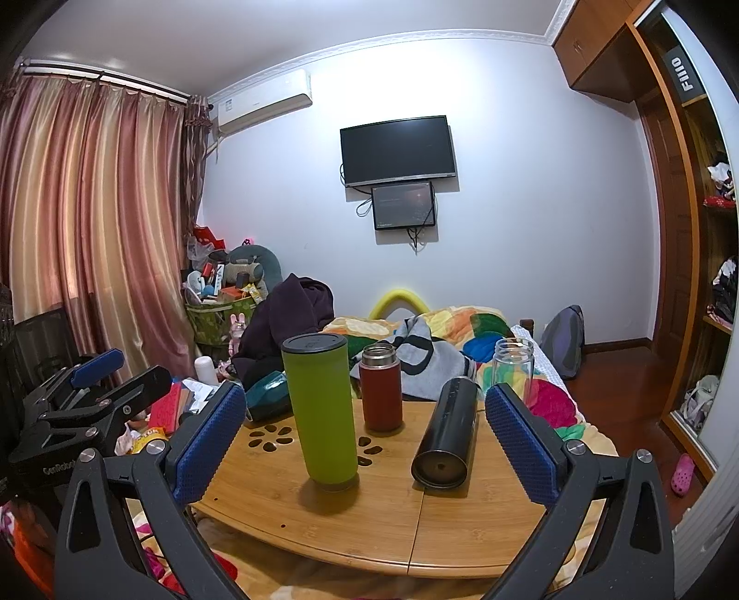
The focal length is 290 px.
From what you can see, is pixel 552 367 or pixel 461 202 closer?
pixel 552 367

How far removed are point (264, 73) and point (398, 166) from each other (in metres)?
1.569

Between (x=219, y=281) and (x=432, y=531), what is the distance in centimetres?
211.3

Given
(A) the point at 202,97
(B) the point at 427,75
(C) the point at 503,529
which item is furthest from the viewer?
(A) the point at 202,97

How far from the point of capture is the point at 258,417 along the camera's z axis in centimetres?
43.5

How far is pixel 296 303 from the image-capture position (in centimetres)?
118.9

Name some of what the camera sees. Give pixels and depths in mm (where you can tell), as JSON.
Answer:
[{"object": "clear glass jar", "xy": [513, 369]}, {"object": "red flask", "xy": [381, 388], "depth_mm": 394}, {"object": "black flask", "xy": [446, 434], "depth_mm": 291}]

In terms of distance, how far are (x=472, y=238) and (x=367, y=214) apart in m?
0.735

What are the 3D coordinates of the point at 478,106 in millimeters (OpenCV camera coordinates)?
(798, -1394, 1504)

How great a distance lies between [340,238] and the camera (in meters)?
1.989

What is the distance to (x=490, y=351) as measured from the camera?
2.827 feet

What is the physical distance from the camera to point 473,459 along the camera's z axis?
12.36 inches

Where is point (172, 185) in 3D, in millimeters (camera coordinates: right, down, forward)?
(-1562, -994, 1803)

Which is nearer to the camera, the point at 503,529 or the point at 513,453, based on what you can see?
the point at 513,453

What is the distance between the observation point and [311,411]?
0.857ft

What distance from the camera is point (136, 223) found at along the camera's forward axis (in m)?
1.459

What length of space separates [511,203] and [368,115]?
3.827 ft

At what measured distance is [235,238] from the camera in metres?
2.193
